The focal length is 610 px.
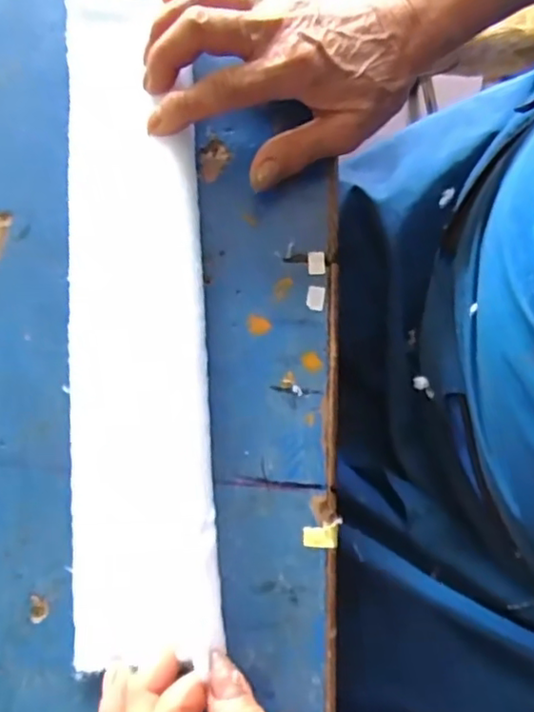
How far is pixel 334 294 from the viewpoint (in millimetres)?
306

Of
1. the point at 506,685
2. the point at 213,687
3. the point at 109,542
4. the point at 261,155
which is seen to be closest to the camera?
the point at 213,687

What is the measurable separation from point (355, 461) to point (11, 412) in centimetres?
20.6

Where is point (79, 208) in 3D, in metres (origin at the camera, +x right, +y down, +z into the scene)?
(-0.095, -0.075, 0.308)

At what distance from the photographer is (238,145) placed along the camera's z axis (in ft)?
1.064

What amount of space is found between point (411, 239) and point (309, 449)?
15.3cm

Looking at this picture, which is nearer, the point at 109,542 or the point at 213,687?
the point at 213,687

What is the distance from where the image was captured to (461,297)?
320mm

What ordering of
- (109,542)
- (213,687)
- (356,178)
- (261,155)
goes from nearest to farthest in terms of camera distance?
(213,687) < (109,542) < (261,155) < (356,178)

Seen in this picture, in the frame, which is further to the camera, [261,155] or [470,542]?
[470,542]

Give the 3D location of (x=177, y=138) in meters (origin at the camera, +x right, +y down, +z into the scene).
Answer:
(-0.045, -0.109, 0.304)

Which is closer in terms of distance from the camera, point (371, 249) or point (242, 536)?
point (242, 536)

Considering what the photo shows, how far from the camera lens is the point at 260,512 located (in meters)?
0.279

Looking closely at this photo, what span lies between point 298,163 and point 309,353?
0.096 meters

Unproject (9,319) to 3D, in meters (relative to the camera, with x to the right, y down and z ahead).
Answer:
(-0.129, -0.018, 0.302)

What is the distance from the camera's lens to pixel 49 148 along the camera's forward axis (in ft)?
1.063

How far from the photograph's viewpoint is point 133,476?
0.276 m

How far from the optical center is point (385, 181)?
14.77 inches

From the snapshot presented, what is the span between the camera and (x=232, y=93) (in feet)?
0.946

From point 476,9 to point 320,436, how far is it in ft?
0.735

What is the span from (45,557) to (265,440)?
0.114m

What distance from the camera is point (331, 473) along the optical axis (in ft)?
0.936

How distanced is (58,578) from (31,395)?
0.282 ft
